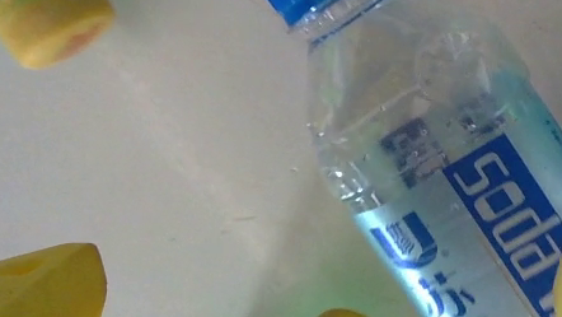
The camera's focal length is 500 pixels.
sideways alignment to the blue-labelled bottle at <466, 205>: 3 cm to the right
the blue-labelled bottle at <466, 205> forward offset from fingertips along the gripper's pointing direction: 2 cm
